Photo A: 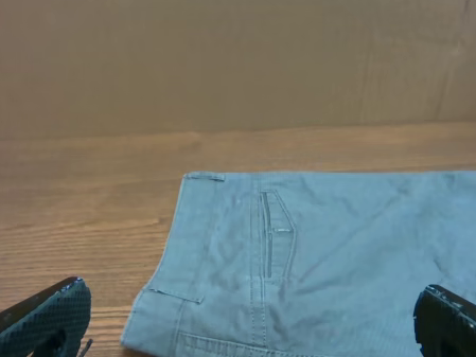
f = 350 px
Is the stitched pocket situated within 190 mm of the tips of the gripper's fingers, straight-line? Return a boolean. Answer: False
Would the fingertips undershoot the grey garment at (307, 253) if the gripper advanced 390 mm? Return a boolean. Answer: False
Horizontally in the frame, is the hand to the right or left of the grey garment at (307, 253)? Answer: Left.
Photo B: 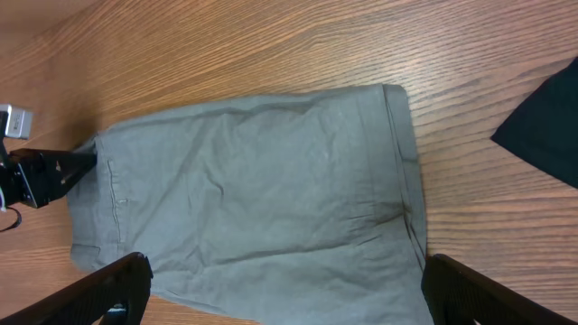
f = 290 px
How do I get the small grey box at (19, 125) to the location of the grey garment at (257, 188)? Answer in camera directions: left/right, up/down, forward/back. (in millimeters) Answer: Right 297 mm, down 80 mm and forward 14 mm.
